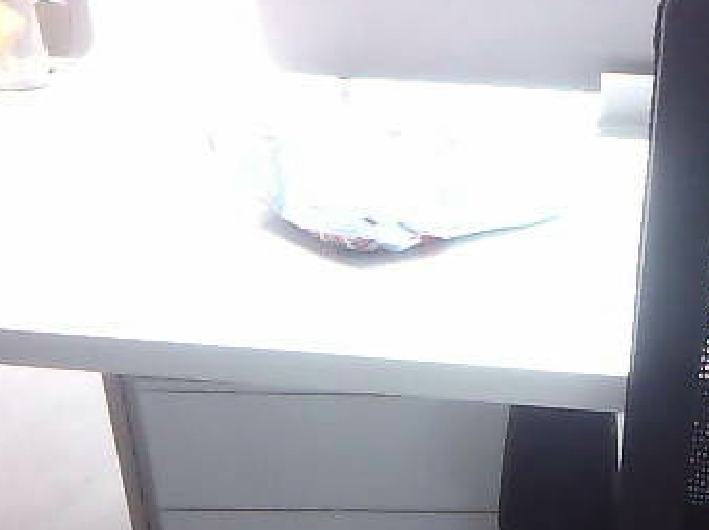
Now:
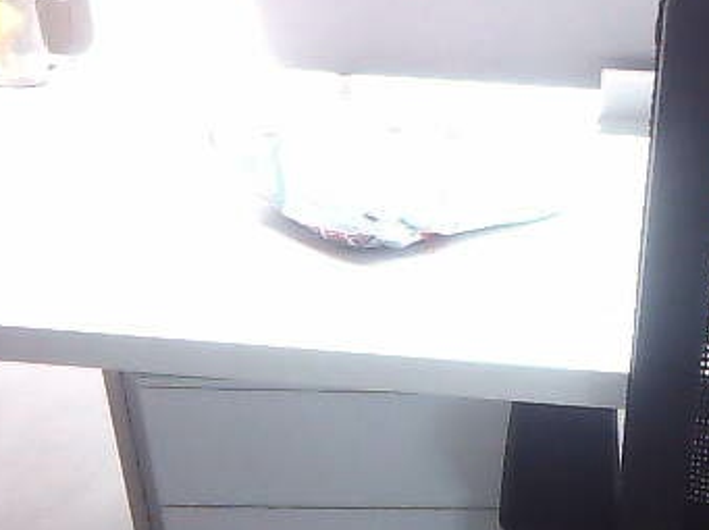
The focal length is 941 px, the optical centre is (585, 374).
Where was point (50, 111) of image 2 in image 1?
[50, 114]
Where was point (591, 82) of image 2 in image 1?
[591, 85]
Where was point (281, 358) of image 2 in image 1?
[280, 361]
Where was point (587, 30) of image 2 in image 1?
[586, 33]
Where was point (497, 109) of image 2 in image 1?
[497, 112]
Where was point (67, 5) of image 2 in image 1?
[67, 8]
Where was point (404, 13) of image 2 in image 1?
[403, 16]
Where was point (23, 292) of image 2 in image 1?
[23, 295]
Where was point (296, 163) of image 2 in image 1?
[295, 166]
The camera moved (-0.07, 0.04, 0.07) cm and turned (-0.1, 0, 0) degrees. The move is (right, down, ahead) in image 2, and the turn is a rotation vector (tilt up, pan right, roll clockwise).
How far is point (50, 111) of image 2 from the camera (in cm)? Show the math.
Match in image 1: (50, 114)
Lens distortion: small
Corrected for the turn = (50, 114) rotated by (0.1, 0, 0) degrees = (50, 112)
Parallax in y = 112 - 111 = 1 px, too small to triangulate
Depth ≈ 107.7 cm
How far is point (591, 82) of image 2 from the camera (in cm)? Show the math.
Match in image 1: (591, 85)
Lens distortion: small
Corrected for the turn = (591, 85) rotated by (0.1, 0, 0) degrees = (591, 83)
Parallax in y = 83 - 82 = 1 px, too small to triangulate
Depth ≈ 117.6 cm
